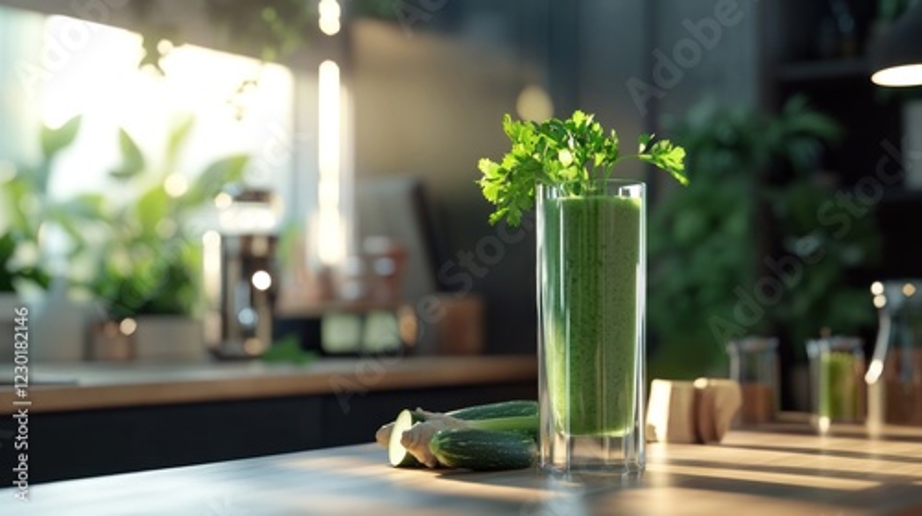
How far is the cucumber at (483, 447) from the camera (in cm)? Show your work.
Edge pixels: (430, 449), (537, 449)
Actual size ≈ 11.5 cm
Apparent size = 537 − 430 = 107 px
Focal length ≈ 1260 px
Distance from the camera = focal length × actual size / apparent size = 1260 × 11.5 / 107 = 135.4 cm
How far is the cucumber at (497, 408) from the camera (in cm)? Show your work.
Edge pixels: (446, 413), (538, 407)
Actual size ≈ 10.9 cm
Apparent size = √((538 − 446)² + (413 − 407)²) = 92 px
Distance from the camera = focal length × actual size / apparent size = 1260 × 10.9 / 92 = 149.3 cm
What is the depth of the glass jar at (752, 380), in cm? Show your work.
Edge pixels: (752, 337), (757, 423)
Actual size ≈ 14.5 cm
Apparent size = √((757 − 752)² + (423 − 337)²) = 86 px
Distance from the camera = focal length × actual size / apparent size = 1260 × 14.5 / 86 = 212.4 cm
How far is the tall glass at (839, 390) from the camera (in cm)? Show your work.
Edge pixels: (819, 338), (826, 431)
Actual size ≈ 15.5 cm
Apparent size = √((826 − 819)² + (431 − 338)²) = 93 px
Distance from the camera = focal length × actual size / apparent size = 1260 × 15.5 / 93 = 210.0 cm
